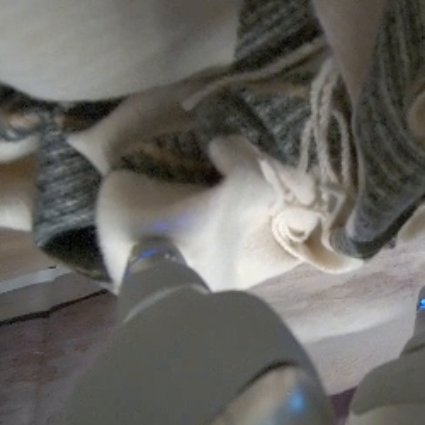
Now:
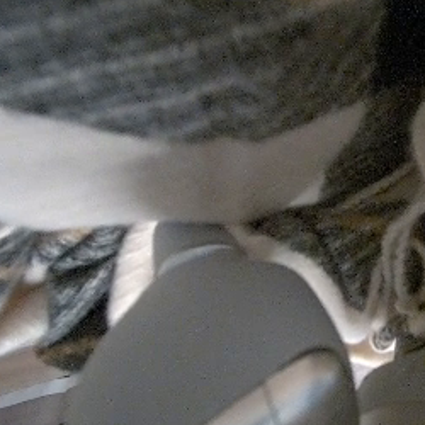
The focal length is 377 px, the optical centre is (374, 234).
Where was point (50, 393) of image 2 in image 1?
[38, 281]
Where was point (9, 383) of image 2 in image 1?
out of view
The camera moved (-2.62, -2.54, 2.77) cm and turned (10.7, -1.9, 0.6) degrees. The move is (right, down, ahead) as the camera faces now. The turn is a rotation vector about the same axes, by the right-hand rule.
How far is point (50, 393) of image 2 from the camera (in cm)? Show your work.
Match in image 1: (38, 281)
Lens distortion: small, but non-square pixels can throw off triangulation
Depth ≈ 46.1 cm
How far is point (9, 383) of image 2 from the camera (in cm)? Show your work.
Match in image 1: out of view, so can't triangulate
Depth ≈ 42.0 cm
